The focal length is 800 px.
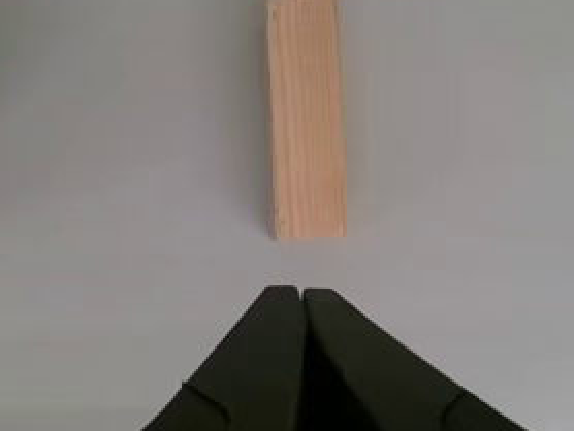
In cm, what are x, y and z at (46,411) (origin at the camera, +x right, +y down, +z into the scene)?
(-13.9, 11.3, 45.7)

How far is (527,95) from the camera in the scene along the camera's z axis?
1.556 ft

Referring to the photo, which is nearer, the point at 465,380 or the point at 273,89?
the point at 273,89

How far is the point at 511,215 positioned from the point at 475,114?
62mm

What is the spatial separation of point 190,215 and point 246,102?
0.240ft

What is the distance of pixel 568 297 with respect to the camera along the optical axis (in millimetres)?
476

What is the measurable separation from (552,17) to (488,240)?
0.447ft

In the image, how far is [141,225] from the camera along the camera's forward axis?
45.8cm

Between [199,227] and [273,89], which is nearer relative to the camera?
[273,89]

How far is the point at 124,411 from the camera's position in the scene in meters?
0.459

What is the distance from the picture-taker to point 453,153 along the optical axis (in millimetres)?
472

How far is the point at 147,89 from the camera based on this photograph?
457 mm

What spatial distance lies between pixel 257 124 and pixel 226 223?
0.060 metres

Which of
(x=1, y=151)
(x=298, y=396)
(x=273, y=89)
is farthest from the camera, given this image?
(x=1, y=151)

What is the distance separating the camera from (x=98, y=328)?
0.457 meters

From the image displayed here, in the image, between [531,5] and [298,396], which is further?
[531,5]

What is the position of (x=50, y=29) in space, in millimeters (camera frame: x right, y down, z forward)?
(-138, -108, 452)

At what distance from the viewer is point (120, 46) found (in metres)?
0.455

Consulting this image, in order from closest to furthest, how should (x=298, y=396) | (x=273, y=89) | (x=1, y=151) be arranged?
(x=298, y=396)
(x=273, y=89)
(x=1, y=151)

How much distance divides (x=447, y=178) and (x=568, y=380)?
5.33 inches

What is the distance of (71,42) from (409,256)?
232 mm

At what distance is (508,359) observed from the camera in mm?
473

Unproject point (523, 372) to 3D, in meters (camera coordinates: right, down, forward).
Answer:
(0.135, 0.090, 0.474)
